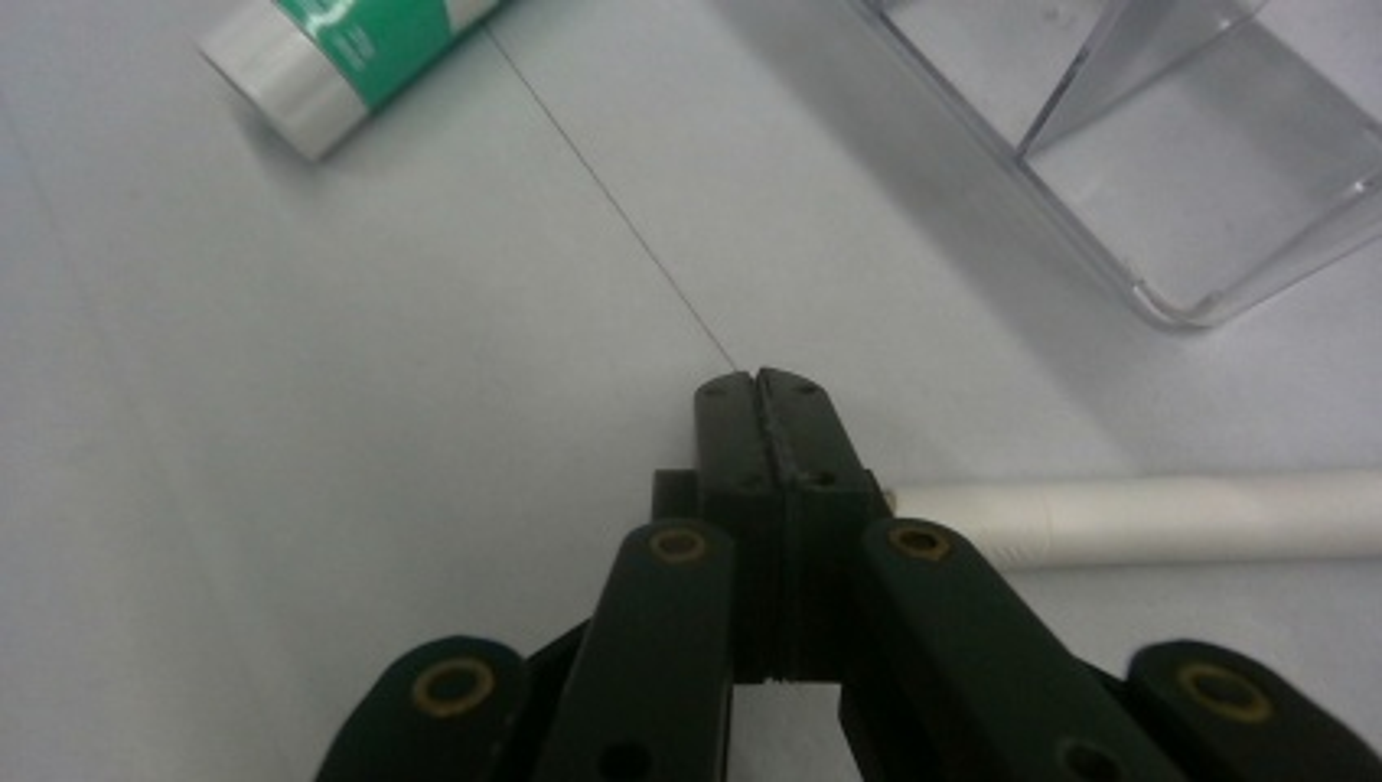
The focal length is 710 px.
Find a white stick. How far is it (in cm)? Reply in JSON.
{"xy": [1263, 516], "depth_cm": 10.0}
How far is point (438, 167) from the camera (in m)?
0.14
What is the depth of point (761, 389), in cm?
10.1
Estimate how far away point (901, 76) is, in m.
0.14
